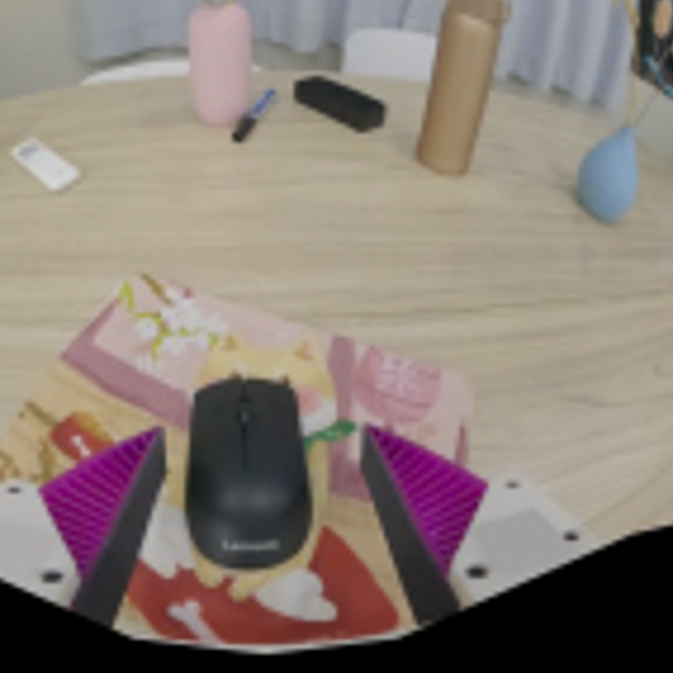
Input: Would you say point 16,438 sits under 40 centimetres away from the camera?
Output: Yes.
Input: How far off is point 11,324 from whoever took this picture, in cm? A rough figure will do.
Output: 23 centimetres.
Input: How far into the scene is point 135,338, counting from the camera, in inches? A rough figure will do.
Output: 10 inches.
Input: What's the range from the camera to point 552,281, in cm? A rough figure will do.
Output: 35 centimetres.
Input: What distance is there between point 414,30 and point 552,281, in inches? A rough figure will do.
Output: 35 inches.
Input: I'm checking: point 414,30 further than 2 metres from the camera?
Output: No.
